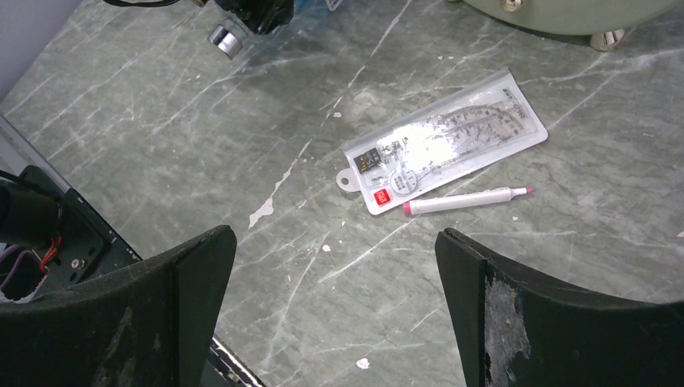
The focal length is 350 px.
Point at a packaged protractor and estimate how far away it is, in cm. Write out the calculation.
Pixel: (478, 125)
Edges: (344, 189), (528, 103)
Apparent size = √((528 - 344)² + (189 - 103)²) = 203 px
Physical size ≈ 18.9 cm
Distance = focal length · physical size / apparent size = 350 · 18.9 / 203 = 32.6 cm
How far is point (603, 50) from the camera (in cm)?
31.6
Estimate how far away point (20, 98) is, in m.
0.536
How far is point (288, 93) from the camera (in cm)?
40.1
